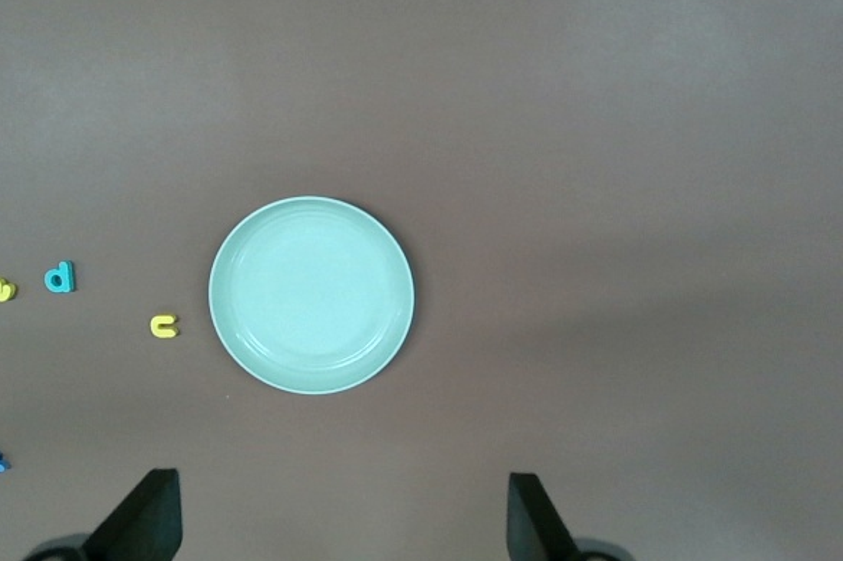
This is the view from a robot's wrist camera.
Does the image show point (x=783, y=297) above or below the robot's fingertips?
Above.
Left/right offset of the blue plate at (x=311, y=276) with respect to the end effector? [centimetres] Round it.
6cm left.
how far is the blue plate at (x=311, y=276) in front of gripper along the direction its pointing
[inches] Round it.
Roughly 16in.
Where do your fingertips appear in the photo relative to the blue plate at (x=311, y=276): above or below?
Below.
